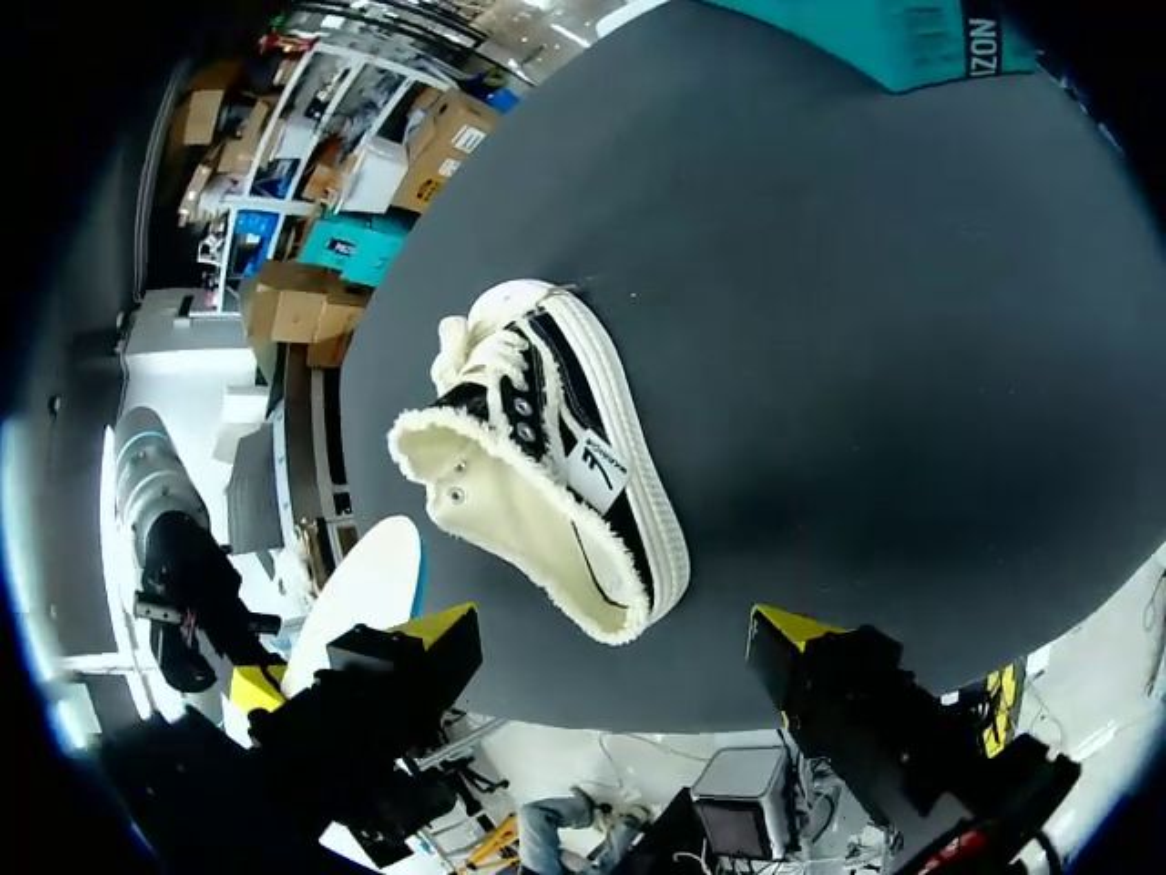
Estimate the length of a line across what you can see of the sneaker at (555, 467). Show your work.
Physical size ≈ 13.1 cm
Edge pixels: (453, 533), (636, 417)
Size in the image = √((636 − 453)² + (533 − 417)²) = 217 px
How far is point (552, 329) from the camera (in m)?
0.23
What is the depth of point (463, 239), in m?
0.37
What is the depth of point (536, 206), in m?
0.29
